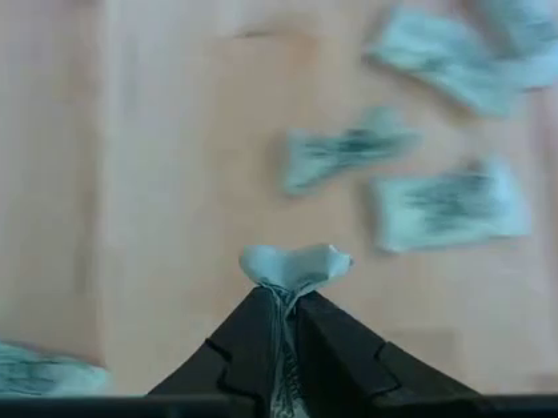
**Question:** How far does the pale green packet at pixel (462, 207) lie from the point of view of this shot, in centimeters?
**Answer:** about 16.8 cm

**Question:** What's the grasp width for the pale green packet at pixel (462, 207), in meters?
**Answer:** about 0.027 m

